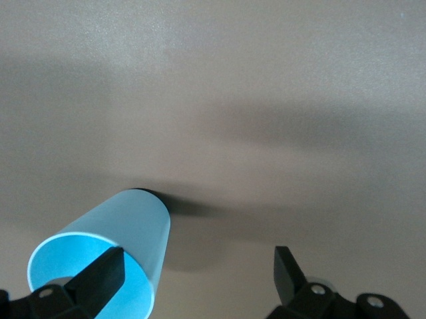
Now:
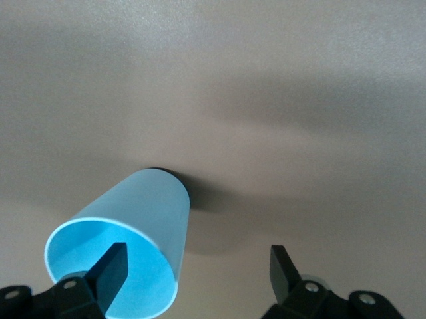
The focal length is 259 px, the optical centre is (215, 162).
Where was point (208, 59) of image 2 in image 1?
[186, 87]
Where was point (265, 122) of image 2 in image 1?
[241, 144]
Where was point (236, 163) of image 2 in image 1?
[215, 182]
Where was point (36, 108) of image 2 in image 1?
[21, 132]
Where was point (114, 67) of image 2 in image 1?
[99, 94]
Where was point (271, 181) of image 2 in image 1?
[248, 199]
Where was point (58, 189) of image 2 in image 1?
[40, 210]
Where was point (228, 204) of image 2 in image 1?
[208, 221]
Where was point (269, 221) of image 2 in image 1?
[248, 237]
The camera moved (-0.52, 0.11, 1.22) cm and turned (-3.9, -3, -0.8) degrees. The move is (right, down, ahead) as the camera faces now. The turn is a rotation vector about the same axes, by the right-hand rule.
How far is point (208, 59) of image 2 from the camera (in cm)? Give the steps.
Match in image 1: (186, 87)
Lens distortion: small
Without the rotation = (186, 87) rotated by (3.9, 3, 0.8) degrees = (200, 68)
Shift in y = 68 − 59 = 9 px, too small to triangulate
Depth by eye ≈ 16.7 cm
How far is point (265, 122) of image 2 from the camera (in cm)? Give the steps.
Match in image 1: (241, 144)
Lens distortion: small
Without the rotation = (241, 144) rotated by (3.9, 3, 0.8) degrees = (255, 126)
Shift in x = 255 − 265 = -10 px
Pixels from centre = 255 − 215 = 40 px
Depth = (focal length × move right − pixels from centre × move ahead) / shift = (259 × (-0.52) − 40 × 1.22) / (-10) = (-134.68 − 48.8) / (-10) = -183.48 / (-10) = 18.3 cm
